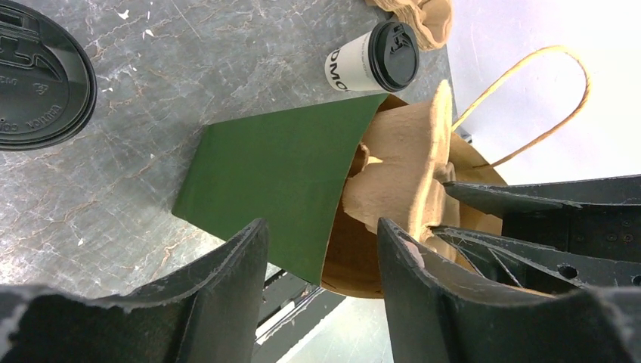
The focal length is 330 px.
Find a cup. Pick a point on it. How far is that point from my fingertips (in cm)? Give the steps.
Where the fingertips would meet: at (321, 223), depth ≈ 14.9 cm
Cup: at (373, 64), depth ≈ 40.8 cm
Ahead = object depth − fingertip depth = 40.8 − 14.9 = 25.9 cm
Right of the fingertips ≈ 6.1 cm
Down from the fingertips ≈ -16.6 cm
Total distance = √(ahead² + right² + down²) = √(25.9² + 6.1² + (-16.6)²) = 31.4 cm
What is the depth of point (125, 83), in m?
0.328
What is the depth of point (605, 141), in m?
0.619
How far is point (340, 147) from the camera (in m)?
0.205
